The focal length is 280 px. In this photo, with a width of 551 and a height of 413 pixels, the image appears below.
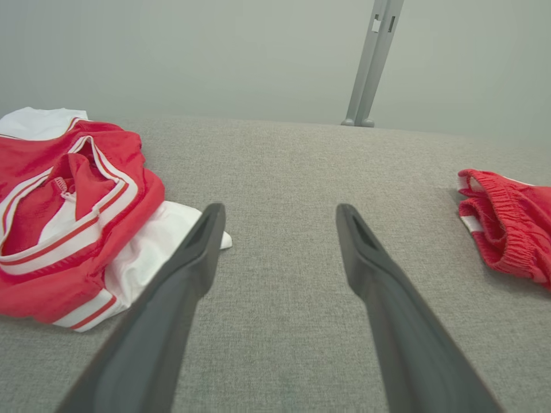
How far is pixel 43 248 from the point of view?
0.576ft

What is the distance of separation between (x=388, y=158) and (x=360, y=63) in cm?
45.6

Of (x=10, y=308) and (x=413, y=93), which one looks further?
(x=413, y=93)

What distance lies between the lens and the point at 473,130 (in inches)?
34.03

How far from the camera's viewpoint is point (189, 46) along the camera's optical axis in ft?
1.96

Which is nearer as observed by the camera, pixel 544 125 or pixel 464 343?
pixel 464 343

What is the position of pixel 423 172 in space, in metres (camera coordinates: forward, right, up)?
(0.329, 0.175, 0.041)

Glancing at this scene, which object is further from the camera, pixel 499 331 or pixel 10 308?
pixel 499 331

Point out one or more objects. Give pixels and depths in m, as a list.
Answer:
- shorts (548, 246): 0.212 m

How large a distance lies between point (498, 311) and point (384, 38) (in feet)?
2.18

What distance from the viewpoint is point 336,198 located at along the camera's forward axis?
278 mm

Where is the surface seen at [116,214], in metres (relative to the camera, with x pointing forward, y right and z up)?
(0.201, -0.115, -0.006)

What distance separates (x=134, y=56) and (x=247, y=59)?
0.25 m

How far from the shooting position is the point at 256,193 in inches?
10.75

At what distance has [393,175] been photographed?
31.7cm

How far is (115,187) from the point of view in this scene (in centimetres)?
20.9

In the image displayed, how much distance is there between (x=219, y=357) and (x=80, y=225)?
0.12 metres

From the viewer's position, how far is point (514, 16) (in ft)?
2.12
